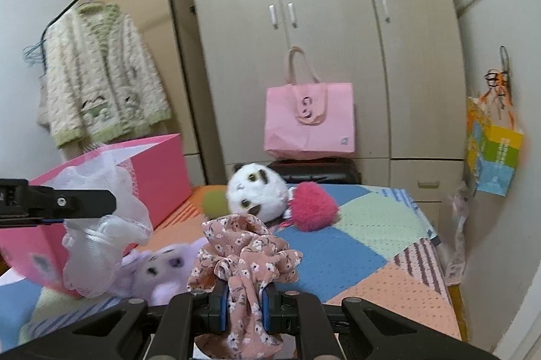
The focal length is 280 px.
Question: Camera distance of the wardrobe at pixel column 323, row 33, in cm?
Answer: 84.2 cm

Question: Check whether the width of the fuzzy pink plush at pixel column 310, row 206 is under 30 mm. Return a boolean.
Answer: false

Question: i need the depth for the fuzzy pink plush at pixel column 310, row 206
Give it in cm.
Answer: 31.3 cm

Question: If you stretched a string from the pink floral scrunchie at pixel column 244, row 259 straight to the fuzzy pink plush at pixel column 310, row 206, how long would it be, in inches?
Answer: 8.0 in

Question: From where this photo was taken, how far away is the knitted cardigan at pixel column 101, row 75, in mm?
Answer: 929 mm

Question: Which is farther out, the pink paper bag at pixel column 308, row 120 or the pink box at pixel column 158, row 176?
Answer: the pink paper bag

